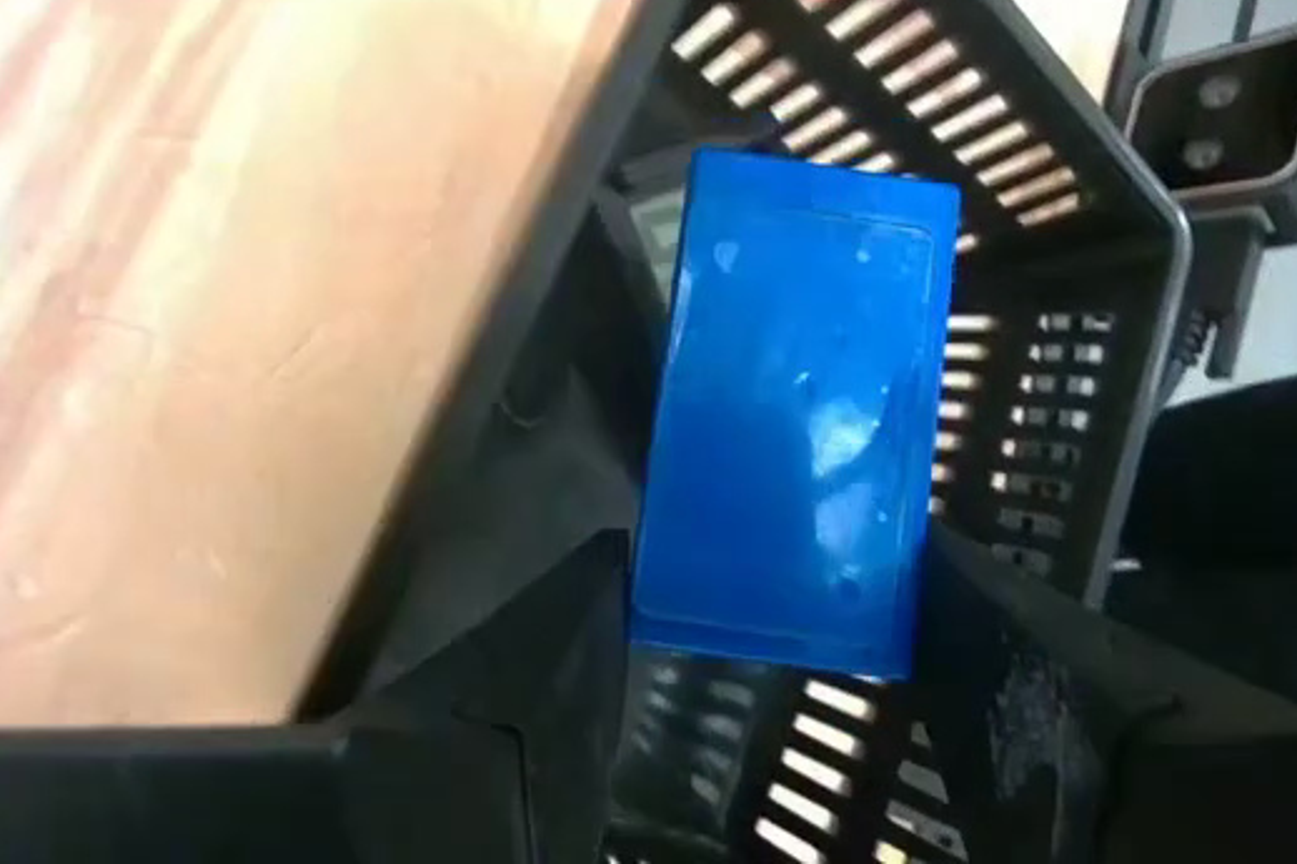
Does the blue block have a width larger than 8 cm?
No
Camera-to-blue block range?
10.0 cm
Guess the length of the blue block.
6.3 cm
